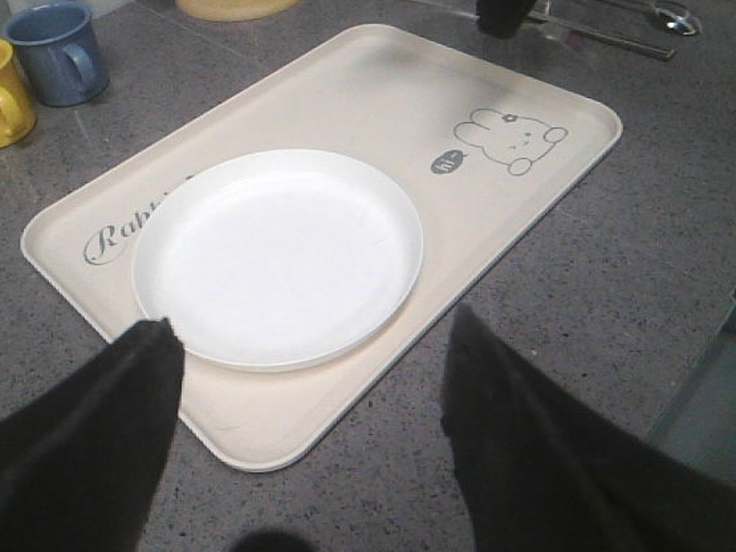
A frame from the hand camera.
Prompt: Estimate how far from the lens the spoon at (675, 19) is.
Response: about 59.1 centimeters

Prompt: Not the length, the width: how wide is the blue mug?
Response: about 6.6 centimeters

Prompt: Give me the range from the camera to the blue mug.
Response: about 58.0 centimeters

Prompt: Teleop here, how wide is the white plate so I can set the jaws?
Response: about 18.4 centimeters

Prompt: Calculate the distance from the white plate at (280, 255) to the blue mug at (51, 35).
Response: about 32.1 centimeters

